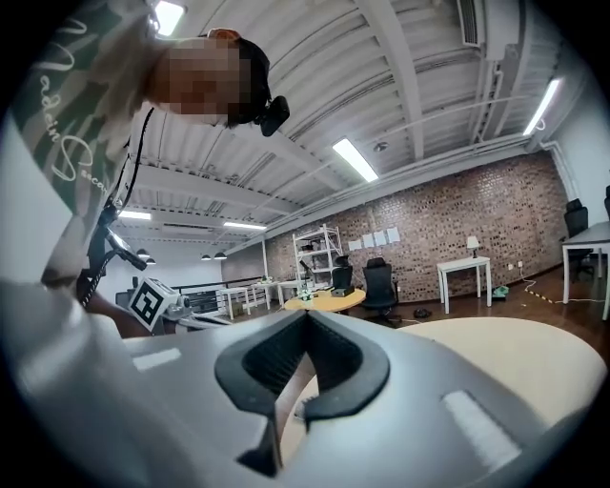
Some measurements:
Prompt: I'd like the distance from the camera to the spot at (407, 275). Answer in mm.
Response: It's 2456 millimeters away.

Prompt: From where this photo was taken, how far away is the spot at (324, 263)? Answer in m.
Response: It's roughly 3.633 meters from the lens.

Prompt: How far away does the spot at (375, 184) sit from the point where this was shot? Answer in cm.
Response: Roughly 262.5 centimeters.

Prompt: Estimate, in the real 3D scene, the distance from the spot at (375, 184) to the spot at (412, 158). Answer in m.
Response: My estimate is 1.037 meters.

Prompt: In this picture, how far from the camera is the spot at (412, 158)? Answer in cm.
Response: Approximately 237.6 centimeters.

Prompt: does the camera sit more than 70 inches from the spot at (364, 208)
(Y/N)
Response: Y

